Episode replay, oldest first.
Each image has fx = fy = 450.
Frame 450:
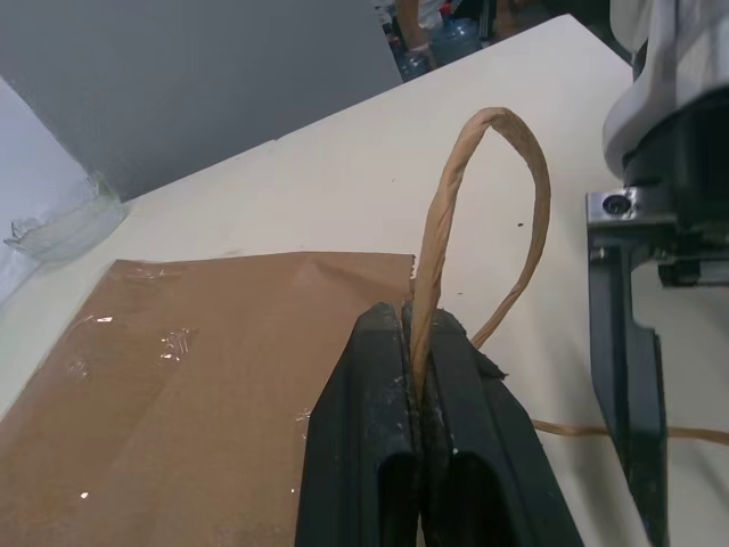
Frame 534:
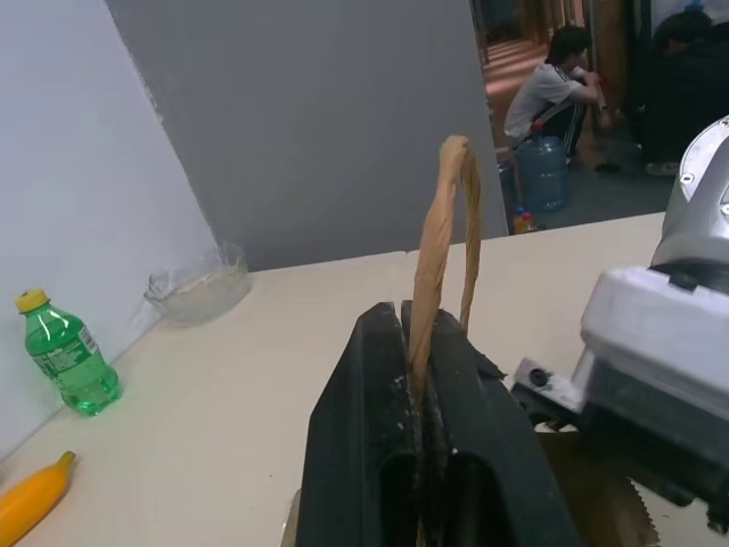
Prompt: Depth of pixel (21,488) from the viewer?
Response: roughly 0.405 m

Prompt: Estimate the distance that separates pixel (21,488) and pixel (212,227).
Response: roughly 0.528 m

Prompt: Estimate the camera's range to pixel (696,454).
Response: roughly 0.109 m

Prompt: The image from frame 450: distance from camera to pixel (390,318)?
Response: roughly 0.080 m

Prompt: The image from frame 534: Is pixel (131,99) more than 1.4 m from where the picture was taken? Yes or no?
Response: no

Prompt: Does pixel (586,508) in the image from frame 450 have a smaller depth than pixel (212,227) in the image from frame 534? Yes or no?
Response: yes

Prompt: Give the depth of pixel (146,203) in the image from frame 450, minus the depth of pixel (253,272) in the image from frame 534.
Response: -0.108 m

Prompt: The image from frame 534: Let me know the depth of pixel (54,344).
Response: roughly 0.503 m

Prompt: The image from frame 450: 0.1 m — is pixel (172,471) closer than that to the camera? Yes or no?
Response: no

